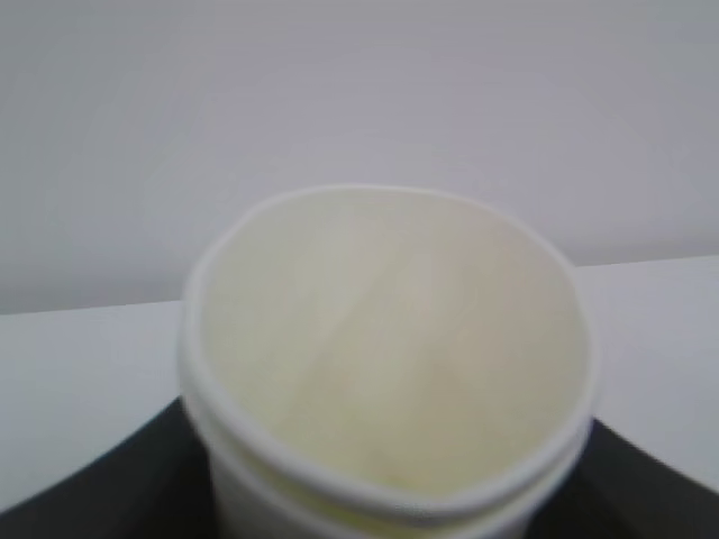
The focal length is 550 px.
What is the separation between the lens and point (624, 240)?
1.073 feet

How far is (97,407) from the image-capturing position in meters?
0.183

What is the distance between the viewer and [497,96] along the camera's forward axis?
26.1 centimetres

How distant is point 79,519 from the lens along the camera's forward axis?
0.202 ft

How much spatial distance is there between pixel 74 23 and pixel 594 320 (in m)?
0.247

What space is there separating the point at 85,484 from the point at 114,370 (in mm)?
144

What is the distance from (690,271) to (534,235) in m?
0.096

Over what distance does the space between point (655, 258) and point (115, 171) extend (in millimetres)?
306

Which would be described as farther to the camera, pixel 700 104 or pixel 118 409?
pixel 700 104

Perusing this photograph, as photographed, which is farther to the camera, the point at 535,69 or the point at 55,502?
the point at 535,69

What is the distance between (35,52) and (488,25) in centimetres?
18.2

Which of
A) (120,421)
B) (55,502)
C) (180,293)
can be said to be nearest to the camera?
(55,502)

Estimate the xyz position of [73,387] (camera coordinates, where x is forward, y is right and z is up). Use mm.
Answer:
(191, -98, -47)

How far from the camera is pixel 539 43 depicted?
0.833 ft

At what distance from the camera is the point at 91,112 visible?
0.222 m

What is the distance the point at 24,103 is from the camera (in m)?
0.215

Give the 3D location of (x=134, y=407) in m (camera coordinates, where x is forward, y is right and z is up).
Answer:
(0.184, -0.075, -0.052)

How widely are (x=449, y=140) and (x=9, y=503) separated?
218mm

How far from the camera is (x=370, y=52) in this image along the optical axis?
237mm

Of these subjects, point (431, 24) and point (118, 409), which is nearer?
point (118, 409)

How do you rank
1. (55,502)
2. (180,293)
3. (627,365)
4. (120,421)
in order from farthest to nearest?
(180,293)
(627,365)
(120,421)
(55,502)

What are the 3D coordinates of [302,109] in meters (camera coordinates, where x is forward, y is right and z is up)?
(0.242, -0.025, 0.062)

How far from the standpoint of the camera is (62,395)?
0.187m
